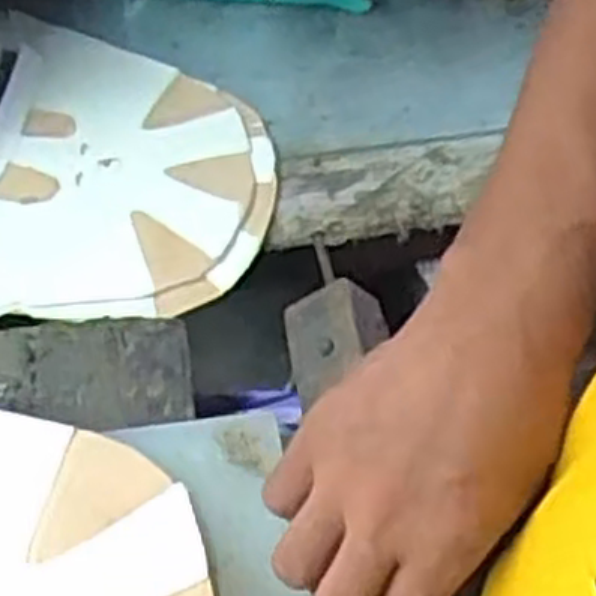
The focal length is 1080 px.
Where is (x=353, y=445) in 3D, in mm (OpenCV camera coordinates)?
(21, 57, 424)

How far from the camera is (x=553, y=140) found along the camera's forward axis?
16.88 inches

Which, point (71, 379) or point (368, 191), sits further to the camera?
point (368, 191)

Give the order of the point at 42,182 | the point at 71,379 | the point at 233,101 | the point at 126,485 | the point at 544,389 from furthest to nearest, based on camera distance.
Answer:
the point at 233,101, the point at 42,182, the point at 71,379, the point at 126,485, the point at 544,389

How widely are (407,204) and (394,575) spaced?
35.8cm

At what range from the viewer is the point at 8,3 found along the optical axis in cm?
77.3

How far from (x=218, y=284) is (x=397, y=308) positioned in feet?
0.717

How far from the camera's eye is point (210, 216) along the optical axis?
689mm

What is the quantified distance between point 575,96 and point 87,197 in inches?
13.95

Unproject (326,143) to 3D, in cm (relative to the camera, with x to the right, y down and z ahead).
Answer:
(2.0, -10.7, 75.0)

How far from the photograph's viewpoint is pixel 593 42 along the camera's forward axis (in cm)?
42.8

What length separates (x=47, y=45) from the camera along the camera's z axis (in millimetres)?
766

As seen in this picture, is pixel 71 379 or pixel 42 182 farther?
pixel 42 182

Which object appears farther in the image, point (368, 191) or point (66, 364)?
point (368, 191)

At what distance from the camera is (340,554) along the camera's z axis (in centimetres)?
41.4

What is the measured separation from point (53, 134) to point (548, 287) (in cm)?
39.7

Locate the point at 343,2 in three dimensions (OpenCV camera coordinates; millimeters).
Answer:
(33, -220, 803)

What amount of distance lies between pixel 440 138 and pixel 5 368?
367 mm

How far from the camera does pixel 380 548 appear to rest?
0.408m

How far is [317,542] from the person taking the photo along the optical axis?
1.378ft

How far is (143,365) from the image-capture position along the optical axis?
54.1 cm

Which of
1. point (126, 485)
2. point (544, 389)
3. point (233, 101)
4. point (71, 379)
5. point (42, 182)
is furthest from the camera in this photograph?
point (233, 101)

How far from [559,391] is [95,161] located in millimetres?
384
